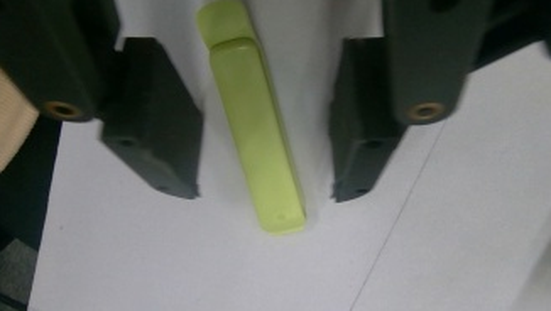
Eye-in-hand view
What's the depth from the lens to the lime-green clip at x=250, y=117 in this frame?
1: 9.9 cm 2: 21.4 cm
1: 9.9 cm

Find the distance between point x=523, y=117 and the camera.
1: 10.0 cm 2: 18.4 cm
1: 10.0 cm

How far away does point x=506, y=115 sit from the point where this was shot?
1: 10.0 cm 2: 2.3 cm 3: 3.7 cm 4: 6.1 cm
1: 10.0 cm

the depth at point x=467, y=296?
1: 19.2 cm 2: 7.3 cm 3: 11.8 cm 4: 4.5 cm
3: 11.8 cm

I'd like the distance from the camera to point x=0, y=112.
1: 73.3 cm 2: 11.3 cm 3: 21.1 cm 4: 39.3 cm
3: 21.1 cm

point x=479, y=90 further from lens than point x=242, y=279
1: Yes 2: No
2: No

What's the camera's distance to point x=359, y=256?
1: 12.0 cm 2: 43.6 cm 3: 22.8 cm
1: 12.0 cm

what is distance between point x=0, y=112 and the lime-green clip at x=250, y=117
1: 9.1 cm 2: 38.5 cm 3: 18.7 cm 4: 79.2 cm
3: 18.7 cm

